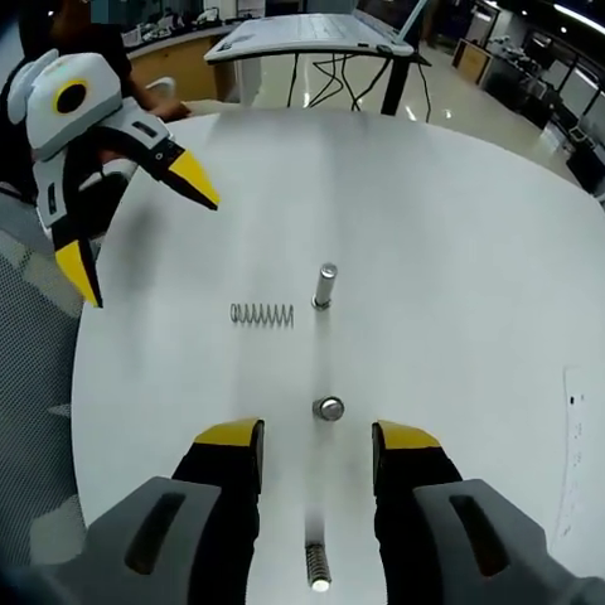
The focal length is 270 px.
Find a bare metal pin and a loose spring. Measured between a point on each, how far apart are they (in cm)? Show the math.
Bare metal pin: at (325, 286), depth ≈ 19.2 cm
Loose spring: at (264, 314), depth ≈ 22.5 cm
Offset across the image ≈ 5.5 cm
Depth offset = 22.5 - 19.2 = 3.3 cm
Distance = sqrt(offset across the image^2 + depth offset^2) = sqrt(5.5^2 + 3.3^2) = 6.4 cm
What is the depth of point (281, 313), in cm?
22.7
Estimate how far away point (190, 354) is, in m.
0.21
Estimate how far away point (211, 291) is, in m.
0.23
